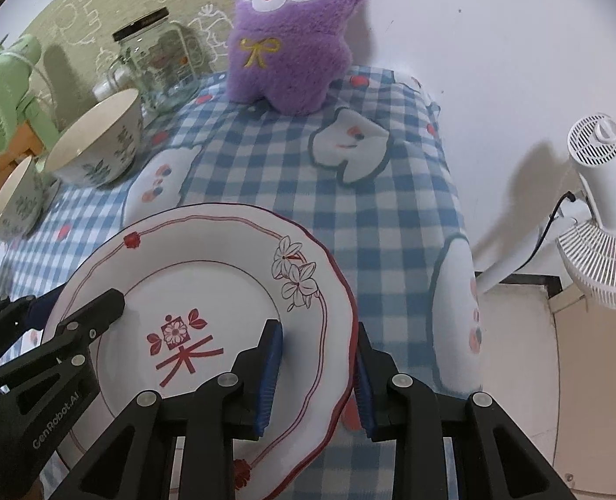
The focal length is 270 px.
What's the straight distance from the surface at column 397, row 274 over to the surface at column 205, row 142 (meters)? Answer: 0.208
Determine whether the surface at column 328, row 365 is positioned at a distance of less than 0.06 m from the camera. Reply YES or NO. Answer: NO
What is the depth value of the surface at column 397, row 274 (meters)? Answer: 0.155
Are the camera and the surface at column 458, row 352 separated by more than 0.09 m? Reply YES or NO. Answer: YES
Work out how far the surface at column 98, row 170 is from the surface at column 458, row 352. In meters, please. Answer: 0.307
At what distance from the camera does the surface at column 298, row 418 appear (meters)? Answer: 0.089
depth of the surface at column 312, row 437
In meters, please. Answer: 0.079
